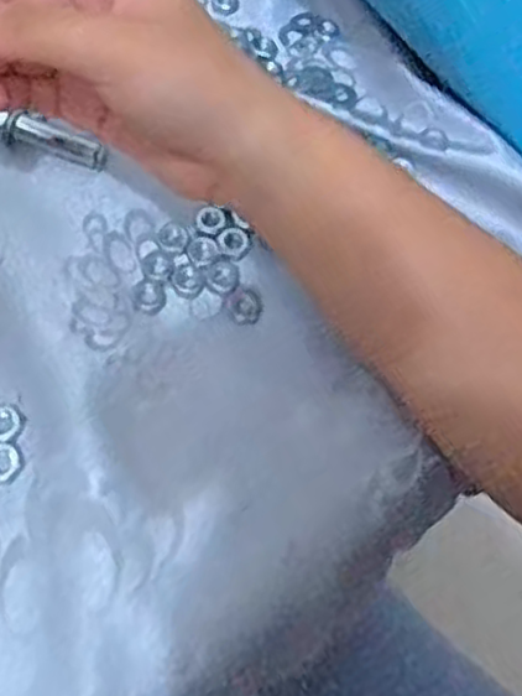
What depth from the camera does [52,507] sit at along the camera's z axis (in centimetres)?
32.0

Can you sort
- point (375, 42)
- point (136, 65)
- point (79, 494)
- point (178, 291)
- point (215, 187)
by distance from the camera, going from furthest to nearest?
point (375, 42), point (178, 291), point (79, 494), point (215, 187), point (136, 65)

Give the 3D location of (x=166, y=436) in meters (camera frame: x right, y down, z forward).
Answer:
(-0.036, 0.031, 0.336)

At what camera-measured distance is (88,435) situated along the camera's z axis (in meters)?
0.332

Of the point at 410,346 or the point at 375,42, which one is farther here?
the point at 375,42

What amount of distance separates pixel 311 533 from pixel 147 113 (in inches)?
6.45

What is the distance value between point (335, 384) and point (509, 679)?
552 millimetres

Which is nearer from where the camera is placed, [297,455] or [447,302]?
[447,302]

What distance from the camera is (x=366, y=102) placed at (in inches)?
15.91

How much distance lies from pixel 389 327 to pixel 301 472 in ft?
0.216

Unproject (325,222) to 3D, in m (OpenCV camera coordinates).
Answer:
(0.022, -0.044, 0.298)

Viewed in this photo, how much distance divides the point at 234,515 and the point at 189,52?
166mm

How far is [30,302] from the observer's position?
34.6 cm

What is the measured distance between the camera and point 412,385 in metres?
0.322

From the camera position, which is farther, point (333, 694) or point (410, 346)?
point (333, 694)

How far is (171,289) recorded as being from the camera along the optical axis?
0.357 meters

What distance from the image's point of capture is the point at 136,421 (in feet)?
1.104

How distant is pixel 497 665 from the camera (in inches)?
31.36

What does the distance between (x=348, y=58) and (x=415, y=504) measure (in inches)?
8.34

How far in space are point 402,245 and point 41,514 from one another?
0.157 meters

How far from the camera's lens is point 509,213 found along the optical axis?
0.385 meters

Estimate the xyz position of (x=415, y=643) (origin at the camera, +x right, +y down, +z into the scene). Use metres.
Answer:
(0.086, 0.159, 0.535)

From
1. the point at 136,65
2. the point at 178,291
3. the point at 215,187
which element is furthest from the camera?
the point at 178,291
